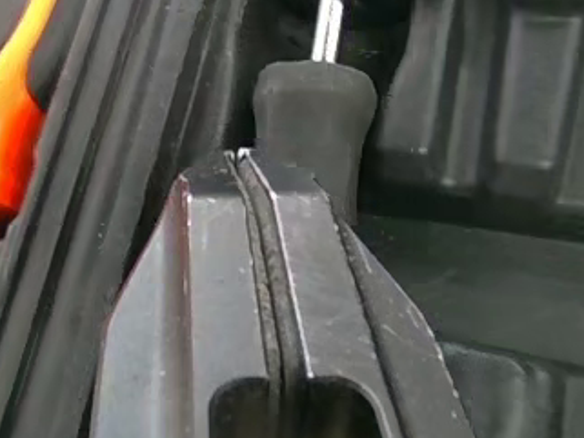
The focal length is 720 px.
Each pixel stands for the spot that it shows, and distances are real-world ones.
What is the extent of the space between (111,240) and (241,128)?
0.027m

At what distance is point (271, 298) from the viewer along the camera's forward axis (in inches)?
2.71

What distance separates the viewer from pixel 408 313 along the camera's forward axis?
2.81 inches

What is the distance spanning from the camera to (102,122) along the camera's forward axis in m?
0.104

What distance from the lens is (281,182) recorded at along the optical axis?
3.37 inches

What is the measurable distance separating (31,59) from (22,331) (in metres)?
0.044

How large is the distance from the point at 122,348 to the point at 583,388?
0.065 meters

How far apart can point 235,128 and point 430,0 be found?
0.115 feet

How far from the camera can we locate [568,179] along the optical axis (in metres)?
0.103

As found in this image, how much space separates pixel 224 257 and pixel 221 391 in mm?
14

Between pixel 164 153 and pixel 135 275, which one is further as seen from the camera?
pixel 164 153

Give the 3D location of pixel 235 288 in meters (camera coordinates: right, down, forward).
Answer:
(-0.005, 0.006, 0.067)

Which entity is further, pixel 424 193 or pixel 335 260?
pixel 424 193

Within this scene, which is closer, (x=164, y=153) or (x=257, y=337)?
(x=257, y=337)

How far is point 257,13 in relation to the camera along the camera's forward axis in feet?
0.370

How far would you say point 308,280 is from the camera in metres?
0.070

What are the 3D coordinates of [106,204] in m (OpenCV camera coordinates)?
(-0.026, -0.002, 0.100)

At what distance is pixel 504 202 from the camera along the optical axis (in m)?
0.105

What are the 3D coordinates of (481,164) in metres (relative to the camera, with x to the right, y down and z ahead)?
(0.026, -0.008, 0.105)

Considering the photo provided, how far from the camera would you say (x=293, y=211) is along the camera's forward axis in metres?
0.078
